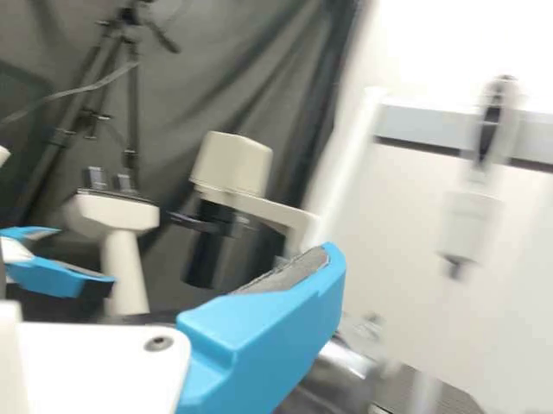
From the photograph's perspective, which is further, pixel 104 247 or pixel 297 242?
pixel 104 247

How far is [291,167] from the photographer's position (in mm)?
1424

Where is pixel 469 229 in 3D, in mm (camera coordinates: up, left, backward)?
(-19, -152, -304)

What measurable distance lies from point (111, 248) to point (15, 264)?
170mm

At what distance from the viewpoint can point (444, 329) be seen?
1.104 ft

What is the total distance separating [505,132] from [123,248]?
21.06 inches

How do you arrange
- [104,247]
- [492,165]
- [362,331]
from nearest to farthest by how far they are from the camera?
[492,165] < [362,331] < [104,247]

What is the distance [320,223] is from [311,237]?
1.7 centimetres

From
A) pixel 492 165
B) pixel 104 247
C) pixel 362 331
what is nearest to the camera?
pixel 492 165

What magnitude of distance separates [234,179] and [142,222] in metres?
0.26

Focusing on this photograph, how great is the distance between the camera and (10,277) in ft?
1.43

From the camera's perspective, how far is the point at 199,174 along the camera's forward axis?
1.611 ft

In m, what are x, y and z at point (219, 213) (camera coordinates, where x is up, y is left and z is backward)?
(-0.008, 0.076, -0.476)

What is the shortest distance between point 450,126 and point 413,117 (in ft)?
0.13

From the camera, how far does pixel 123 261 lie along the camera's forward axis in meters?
0.59

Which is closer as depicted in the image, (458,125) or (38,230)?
(458,125)

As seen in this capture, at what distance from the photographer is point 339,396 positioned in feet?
1.10

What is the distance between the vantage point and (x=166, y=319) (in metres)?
0.55

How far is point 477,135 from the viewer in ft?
1.05

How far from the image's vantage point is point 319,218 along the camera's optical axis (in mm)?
381

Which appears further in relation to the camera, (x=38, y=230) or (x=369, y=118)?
(x=38, y=230)

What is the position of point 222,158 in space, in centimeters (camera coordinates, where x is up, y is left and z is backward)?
(6.1, 7.2, -47.1)

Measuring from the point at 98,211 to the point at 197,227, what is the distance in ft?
0.75
